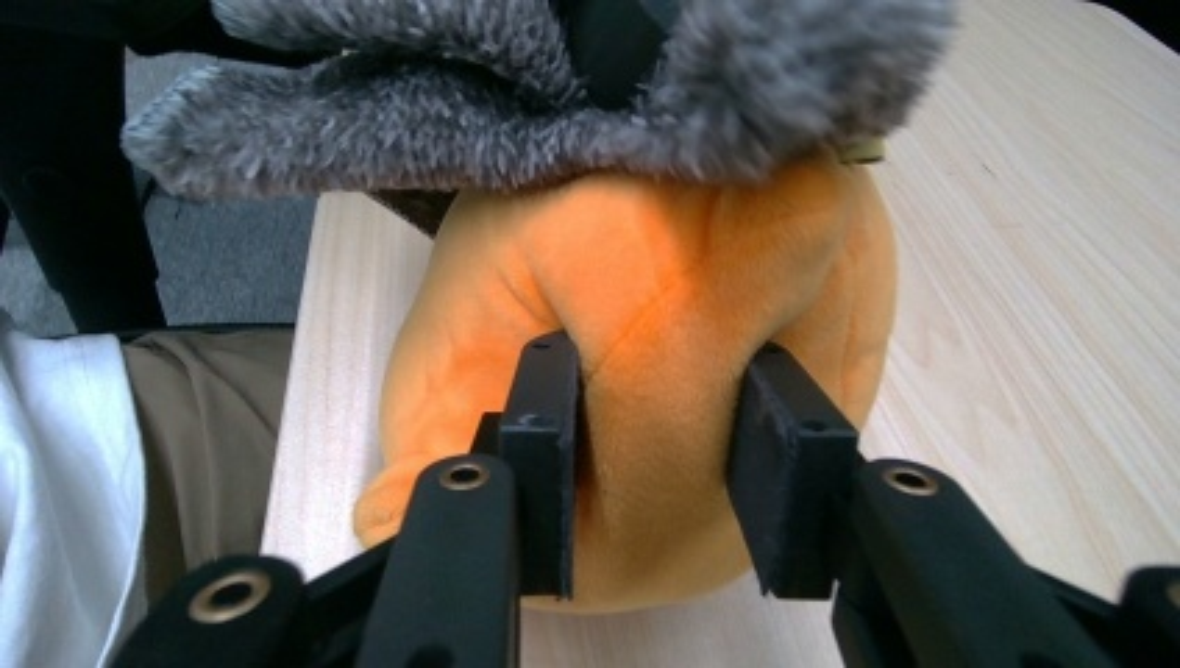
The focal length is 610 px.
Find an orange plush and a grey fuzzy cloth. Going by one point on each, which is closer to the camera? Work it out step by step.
Orange plush: pixel (683, 271), depth ≈ 8.6 cm
Grey fuzzy cloth: pixel (449, 107), depth ≈ 11.2 cm
Compare the depths: 8.6 < 11.2
Closer to the camera: orange plush
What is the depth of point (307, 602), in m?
0.06
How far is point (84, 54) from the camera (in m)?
0.29
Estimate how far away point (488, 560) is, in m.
0.06
